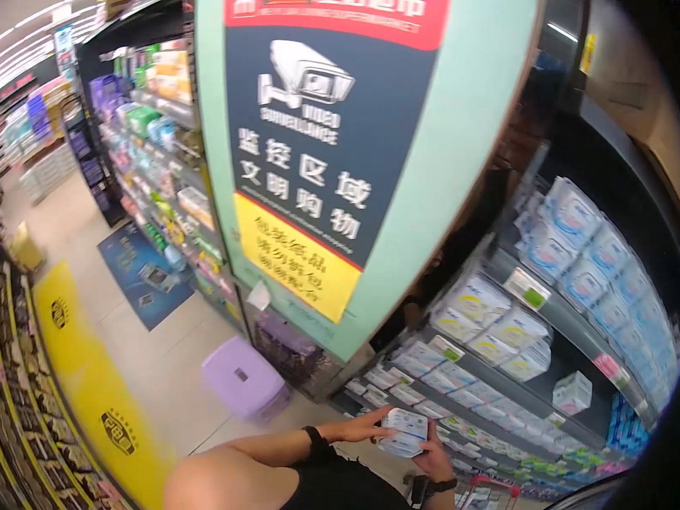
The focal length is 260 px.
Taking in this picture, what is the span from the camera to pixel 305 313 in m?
0.63

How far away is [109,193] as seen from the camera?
151.7cm

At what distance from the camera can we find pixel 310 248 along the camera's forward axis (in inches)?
17.95

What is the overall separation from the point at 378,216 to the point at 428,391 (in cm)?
62.1

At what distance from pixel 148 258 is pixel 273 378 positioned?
1.38 m

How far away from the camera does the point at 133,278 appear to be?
1.42m

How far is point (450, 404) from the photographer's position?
0.65 metres

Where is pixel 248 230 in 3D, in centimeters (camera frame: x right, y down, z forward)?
(-19.5, -5.1, 53.1)

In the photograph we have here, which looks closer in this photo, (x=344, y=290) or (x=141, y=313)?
(x=344, y=290)

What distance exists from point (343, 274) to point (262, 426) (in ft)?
3.27

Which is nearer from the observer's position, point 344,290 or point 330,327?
point 344,290

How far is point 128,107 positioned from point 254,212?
960 mm

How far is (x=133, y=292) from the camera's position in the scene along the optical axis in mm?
1373

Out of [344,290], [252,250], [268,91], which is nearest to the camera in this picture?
[268,91]

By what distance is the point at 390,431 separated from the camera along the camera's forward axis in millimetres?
422

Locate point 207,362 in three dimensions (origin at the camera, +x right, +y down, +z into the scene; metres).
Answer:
(-0.561, 0.481, 0.963)

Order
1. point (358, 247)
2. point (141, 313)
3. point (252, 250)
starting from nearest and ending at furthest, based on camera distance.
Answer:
1. point (358, 247)
2. point (252, 250)
3. point (141, 313)

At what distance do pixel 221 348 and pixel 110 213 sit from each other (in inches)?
65.63

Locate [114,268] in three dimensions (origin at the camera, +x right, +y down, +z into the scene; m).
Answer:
(-1.637, 0.127, 1.386)

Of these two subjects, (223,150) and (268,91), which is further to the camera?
(223,150)

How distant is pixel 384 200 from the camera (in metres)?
0.31

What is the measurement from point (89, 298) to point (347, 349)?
1.85 metres

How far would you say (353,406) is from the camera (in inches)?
48.12
